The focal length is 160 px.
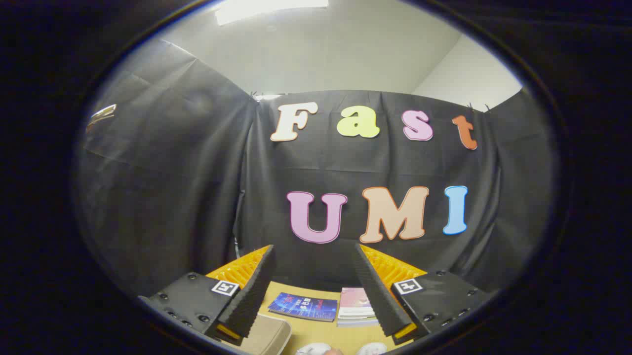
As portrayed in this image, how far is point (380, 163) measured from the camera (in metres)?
0.767

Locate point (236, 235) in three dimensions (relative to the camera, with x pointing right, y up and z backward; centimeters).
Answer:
(-49.7, -35.6, -83.1)

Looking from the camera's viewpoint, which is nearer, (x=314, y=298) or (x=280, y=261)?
(x=314, y=298)

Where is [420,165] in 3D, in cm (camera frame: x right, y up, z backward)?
(51.7, 10.6, -71.2)

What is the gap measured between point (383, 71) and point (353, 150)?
5.167ft

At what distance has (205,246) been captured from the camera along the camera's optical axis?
0.608 metres

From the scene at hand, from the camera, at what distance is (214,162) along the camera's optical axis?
28.58 inches

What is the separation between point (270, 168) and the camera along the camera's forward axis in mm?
917

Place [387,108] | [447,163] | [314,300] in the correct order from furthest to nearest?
[387,108] → [447,163] → [314,300]

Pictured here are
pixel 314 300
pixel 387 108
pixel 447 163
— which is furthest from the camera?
pixel 387 108

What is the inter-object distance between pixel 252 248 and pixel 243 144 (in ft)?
2.424

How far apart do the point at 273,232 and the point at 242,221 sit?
0.215 m

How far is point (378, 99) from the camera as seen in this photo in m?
0.811

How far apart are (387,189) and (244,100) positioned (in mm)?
1098

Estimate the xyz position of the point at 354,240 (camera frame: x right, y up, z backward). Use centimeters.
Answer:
(17.2, -32.8, -75.5)

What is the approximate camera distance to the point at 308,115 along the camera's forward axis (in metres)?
0.908

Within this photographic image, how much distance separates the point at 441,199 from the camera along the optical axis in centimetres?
66.5

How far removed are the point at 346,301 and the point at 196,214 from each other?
2.570 feet

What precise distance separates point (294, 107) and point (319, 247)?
0.975 meters

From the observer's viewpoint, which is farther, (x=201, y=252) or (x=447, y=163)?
(x=447, y=163)

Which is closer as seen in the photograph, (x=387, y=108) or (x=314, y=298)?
(x=314, y=298)

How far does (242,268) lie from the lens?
94 mm

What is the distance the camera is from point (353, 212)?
772 millimetres
